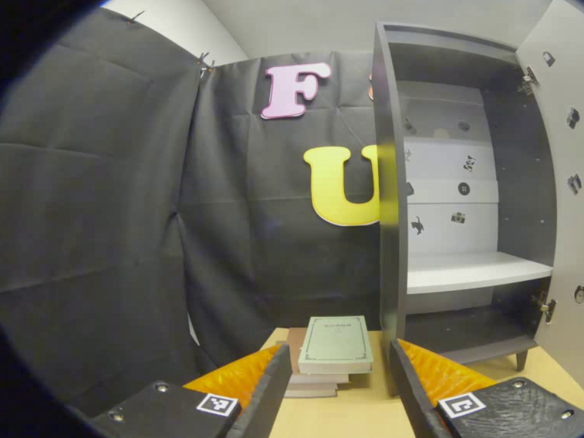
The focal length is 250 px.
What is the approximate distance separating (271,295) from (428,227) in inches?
24.45

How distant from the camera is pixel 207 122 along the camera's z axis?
93.8cm

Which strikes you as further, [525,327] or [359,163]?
[359,163]

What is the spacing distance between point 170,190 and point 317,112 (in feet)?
2.18

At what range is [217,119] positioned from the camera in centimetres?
94.1

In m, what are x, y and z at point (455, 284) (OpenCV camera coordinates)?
(0.279, 0.131, 0.345)

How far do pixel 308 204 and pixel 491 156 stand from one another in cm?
64.0

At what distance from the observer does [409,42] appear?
0.37 meters

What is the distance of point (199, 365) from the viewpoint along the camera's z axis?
0.84 metres

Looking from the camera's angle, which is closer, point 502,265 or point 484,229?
point 502,265

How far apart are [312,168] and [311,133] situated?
0.17m

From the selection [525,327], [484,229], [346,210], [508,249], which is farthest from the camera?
[346,210]

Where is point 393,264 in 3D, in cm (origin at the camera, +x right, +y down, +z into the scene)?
(18.5, 9.7, 41.8)

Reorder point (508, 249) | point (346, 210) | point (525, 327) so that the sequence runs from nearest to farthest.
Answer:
point (525, 327) < point (508, 249) < point (346, 210)

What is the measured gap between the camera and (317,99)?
0.89 meters

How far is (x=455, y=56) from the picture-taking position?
0.38 metres

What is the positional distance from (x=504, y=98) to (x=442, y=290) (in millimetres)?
633

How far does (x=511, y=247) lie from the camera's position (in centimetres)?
46.8

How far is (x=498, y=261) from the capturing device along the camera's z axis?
43.5cm

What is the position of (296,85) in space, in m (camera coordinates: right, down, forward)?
(-0.009, -0.632, 0.900)

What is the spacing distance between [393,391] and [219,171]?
38.46 inches

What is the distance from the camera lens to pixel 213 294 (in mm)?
920

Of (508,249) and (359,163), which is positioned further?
(359,163)
